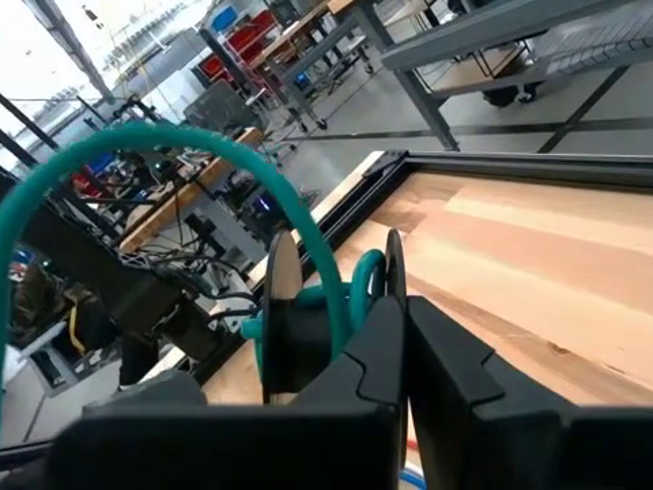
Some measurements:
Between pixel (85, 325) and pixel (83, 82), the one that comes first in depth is pixel (85, 325).
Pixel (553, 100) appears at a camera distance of 2.1 m.
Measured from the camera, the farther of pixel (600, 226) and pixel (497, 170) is pixel (497, 170).
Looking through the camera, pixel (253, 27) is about 4.9 m away.
